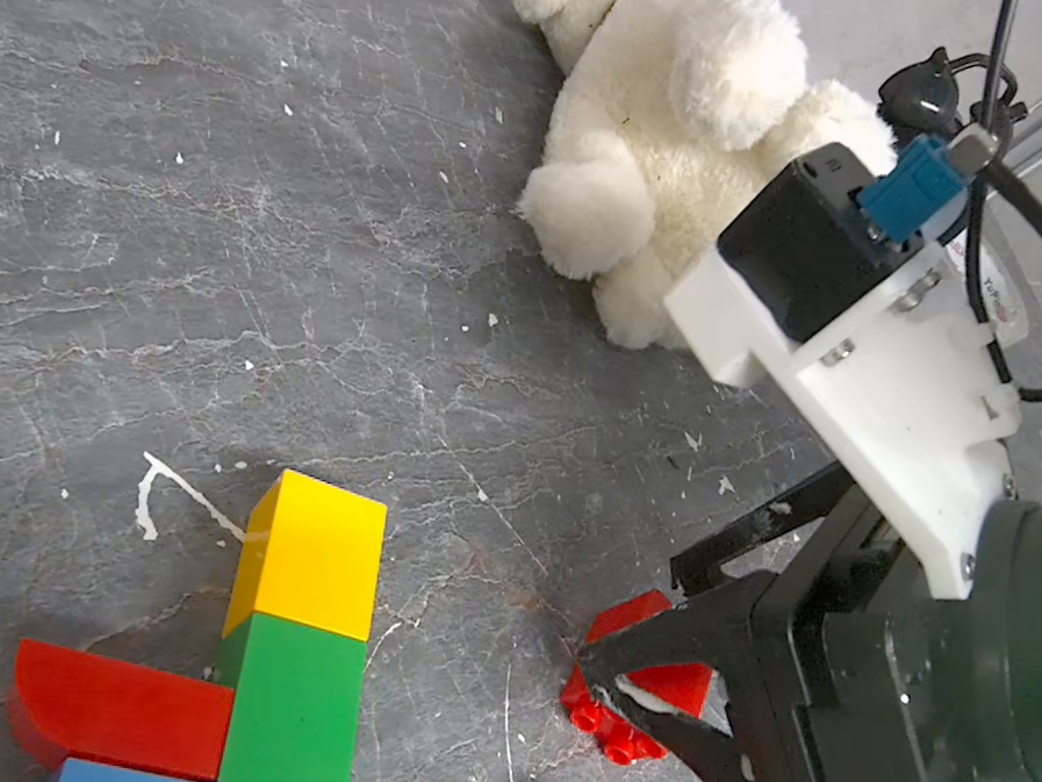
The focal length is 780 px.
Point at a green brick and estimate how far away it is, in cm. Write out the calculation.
Location: (289, 667)
Edges: (234, 701), (358, 719)
Size in pixels = sqrt((358 - 234)^2 + (719 - 701)^2) = 125 px
Real size ≈ 3.1 cm
Distance from the camera = focal length * real size / size in pixels = 780 * 3.1 / 125 = 19.3 cm
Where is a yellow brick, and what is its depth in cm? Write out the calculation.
Location: (313, 531)
Edges: (298, 622), (332, 486)
Size in pixels = sqrt((332 - 298)^2 + (622 - 486)^2) = 140 px
Real size ≈ 3.7 cm
Distance from the camera = focal length * real size / size in pixels = 780 * 3.7 / 140 = 20.6 cm
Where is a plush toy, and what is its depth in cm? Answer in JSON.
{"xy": [684, 115], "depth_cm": 28.7}
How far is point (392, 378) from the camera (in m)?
0.29
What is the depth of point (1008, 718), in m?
0.17
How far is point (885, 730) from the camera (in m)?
0.17
